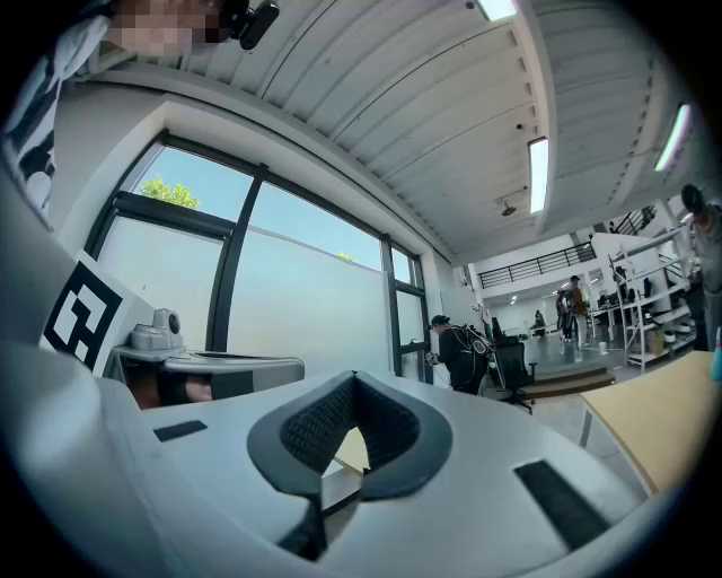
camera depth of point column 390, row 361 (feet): 6.0
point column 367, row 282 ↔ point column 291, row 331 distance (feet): 3.2
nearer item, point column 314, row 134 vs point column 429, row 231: point column 314, row 134
